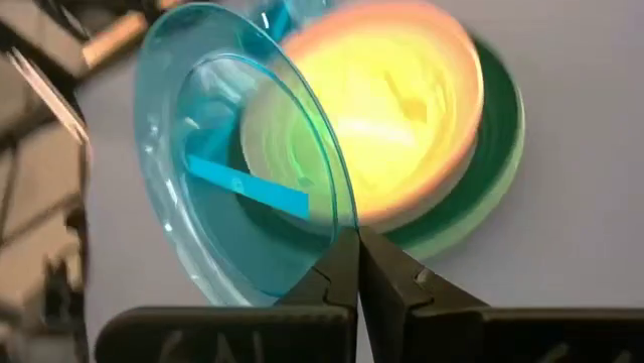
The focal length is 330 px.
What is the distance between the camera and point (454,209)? 8.8 inches, roughly.
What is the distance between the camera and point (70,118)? 21.7 inches, roughly.
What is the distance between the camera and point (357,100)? 10.7 inches, roughly.
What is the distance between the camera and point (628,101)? 9.6 inches, roughly.
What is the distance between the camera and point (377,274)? 3.0 inches, roughly.
